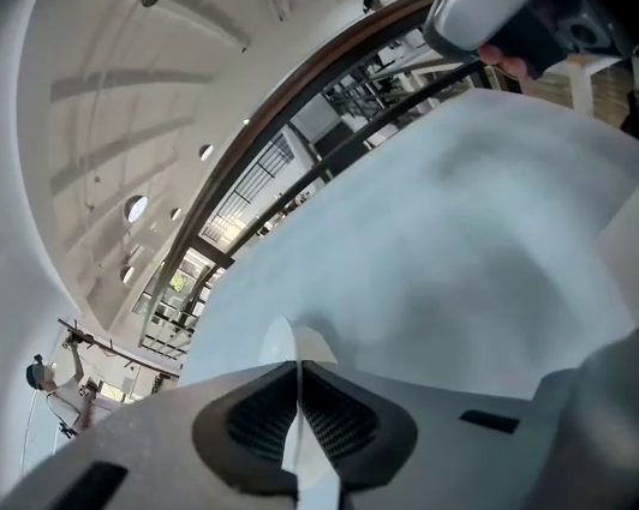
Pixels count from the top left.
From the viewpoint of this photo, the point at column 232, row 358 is 27 centimetres away.
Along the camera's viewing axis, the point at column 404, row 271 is 17 centimetres out.
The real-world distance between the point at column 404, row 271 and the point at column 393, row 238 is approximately 5 centimetres.
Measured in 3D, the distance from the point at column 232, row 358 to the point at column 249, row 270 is 23 centimetres.
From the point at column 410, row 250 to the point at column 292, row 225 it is 30 centimetres.
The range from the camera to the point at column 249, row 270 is 45 centimetres.
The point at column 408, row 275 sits 16 centimetres from the camera.
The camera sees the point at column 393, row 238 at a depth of 20 centimetres.
